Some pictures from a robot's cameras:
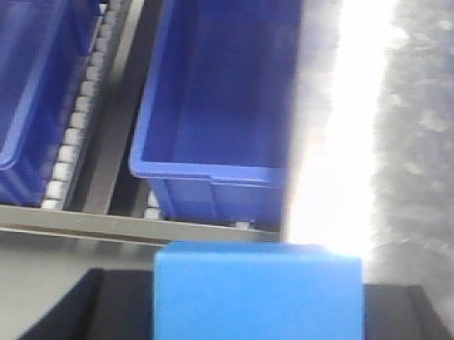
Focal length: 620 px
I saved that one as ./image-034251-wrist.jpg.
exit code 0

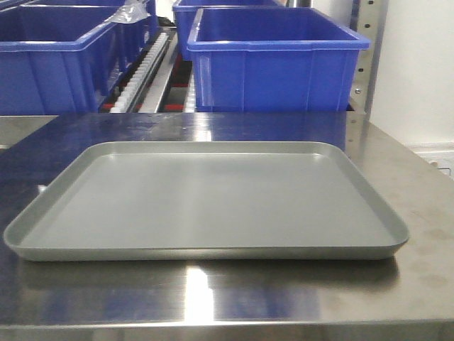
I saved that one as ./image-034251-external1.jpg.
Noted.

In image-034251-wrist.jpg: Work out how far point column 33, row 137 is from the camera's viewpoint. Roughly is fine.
About 83 centimetres
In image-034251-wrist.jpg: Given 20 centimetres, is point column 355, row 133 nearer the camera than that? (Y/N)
N
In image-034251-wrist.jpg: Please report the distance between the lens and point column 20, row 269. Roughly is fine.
About 112 centimetres
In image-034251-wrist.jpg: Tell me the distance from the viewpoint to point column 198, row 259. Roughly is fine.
About 10 centimetres
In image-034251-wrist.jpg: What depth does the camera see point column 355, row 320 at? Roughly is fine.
About 10 centimetres
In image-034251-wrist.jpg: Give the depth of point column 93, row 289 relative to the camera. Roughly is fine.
About 11 centimetres
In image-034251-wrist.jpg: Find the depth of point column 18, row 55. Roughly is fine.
About 105 centimetres
